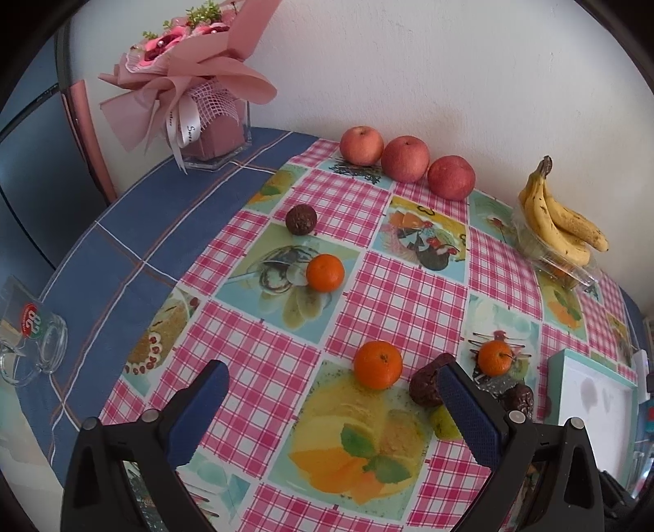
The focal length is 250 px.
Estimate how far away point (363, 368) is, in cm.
18.0
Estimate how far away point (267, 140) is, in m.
0.414
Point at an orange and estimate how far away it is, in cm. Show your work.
Location: (377, 364)
Edges: (352, 365), (403, 365)
Size in pixels = 403 - 352 = 51 px
Real size ≈ 3.9 cm
Distance from the camera = focal length · real size / size in pixels = 250 · 3.9 / 51 = 19.1 cm
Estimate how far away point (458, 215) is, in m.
0.331
